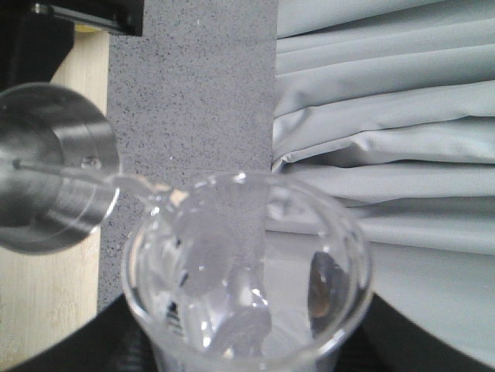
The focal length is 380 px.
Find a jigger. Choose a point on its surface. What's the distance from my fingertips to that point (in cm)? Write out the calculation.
Where the fingertips would meet: at (252, 280), depth ≈ 11.7 cm
Jigger: at (52, 128), depth ≈ 11.7 cm
Forward = object depth − fingertip depth = 11.7 − 11.7 = 0.0 cm
Right of the fingertips ≈ -6.2 cm
Down from the fingertips ≈ -4.7 cm
Straight-line distance = √(forward² + right² + down²) = √(0.0² + (-6.2)² + (-4.7)²) = 7.8 cm
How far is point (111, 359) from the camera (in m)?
0.06
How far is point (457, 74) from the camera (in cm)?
45.5
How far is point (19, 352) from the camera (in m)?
0.23
